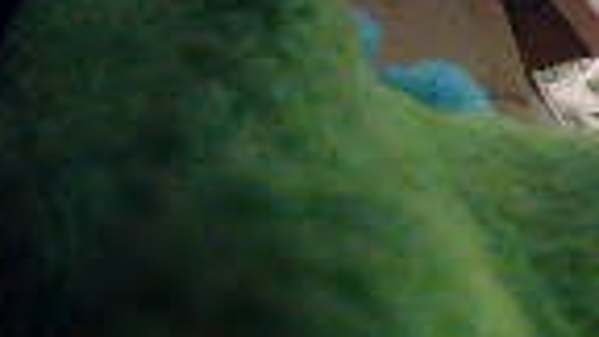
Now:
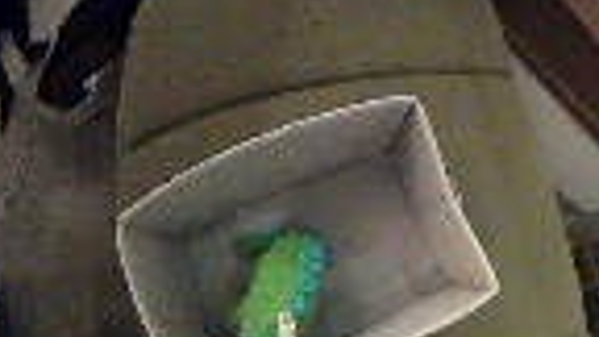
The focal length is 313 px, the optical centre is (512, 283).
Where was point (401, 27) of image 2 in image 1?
[432, 50]
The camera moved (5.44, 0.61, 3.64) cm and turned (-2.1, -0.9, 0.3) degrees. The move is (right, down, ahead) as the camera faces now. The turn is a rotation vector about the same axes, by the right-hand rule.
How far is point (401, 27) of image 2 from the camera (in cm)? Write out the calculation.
Same point in image 1: (432, 50)
Lens distortion: too large to triangulate
Depth by eye: about 44.3 cm
